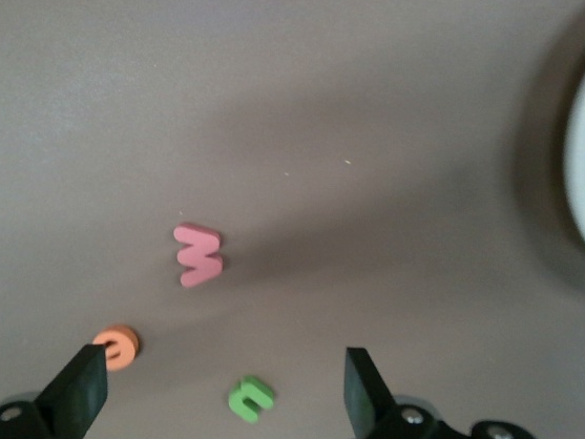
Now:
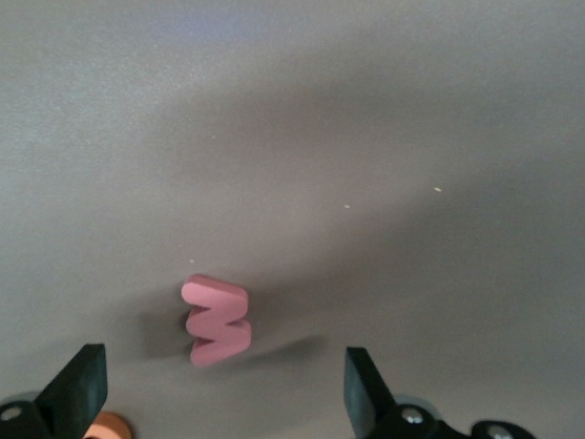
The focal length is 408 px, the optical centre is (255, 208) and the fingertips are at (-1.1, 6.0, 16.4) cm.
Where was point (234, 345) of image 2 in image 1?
[211, 271]
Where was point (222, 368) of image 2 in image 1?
[203, 287]
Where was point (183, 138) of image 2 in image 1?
[175, 127]
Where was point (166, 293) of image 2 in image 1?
[162, 235]
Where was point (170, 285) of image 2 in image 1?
[164, 229]
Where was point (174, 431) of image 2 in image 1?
[169, 336]
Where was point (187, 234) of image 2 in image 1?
[177, 194]
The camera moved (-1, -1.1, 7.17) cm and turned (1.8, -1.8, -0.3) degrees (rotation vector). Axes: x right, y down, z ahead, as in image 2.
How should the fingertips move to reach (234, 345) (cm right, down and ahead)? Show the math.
Same point in image 1: (211, 271)
Lens distortion: small
With the camera's turn undone = (211, 271) rotated by (-1.8, 1.8, 0.3) degrees = (223, 284)
Shift in y = 284 − 345 = -61 px
Pixels from centre = 284 − 208 = 76 px
Depth = (focal length × move down − pixels from centre × move ahead) ÷ shift = (408 × (-1.1) − 76 × 7.17) ÷ (-61) = (-448.8 − 544.92) ÷ (-61) = -993.72 ÷ (-61) = 16.3 cm
Right of the camera = (x − centre x) × depth ÷ focal length = (234 − 255) × 16.3 ÷ 408 = -0.8 cm
Down from the camera = (y − centre y) × depth ÷ focal length = (345 − 208) × 16.3 ÷ 408 = 5.5 cm
From the fingertips = (right, down, depth) − fingertips = (-0.8, 5.5, 16.3) − (-1.1, 6.0, 16.4) = (0.3, -0.5, -0.1) cm
Between the fingers? yes
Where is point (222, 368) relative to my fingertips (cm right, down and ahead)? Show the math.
Same point in image 1: (203, 287)
Lens distortion: small
With the camera's turn undone = (203, 287) rotated by (-1.8, 1.8, 0.3) degrees = (215, 300)
Shift in y = 300 − 368 = -68 px
Pixels from centre = 300 − 208 = 92 px
Depth = (focal length × move down − pixels from centre × move ahead) ÷ shift = (408 × (-1.1) − 92 × 7.17) ÷ (-68) = (-448.8 − 659.64) ÷ (-68) = -1108.44 ÷ (-68) = 16.3 cm
Right of the camera = (x − centre x) × depth ÷ focal length = (222 − 255) × 16.3 ÷ 408 = -1.3 cm
Down from the camera = (y − centre y) × depth ÷ focal length = (368 − 208) × 16.3 ÷ 408 = 6.4 cm
From the fingertips = (right, down, depth) − fingertips = (-1.3, 6.4, 16.3) − (-1.1, 6.0, 16.4) = (-0.2, 0.4, -0.1) cm
Between the fingers? yes
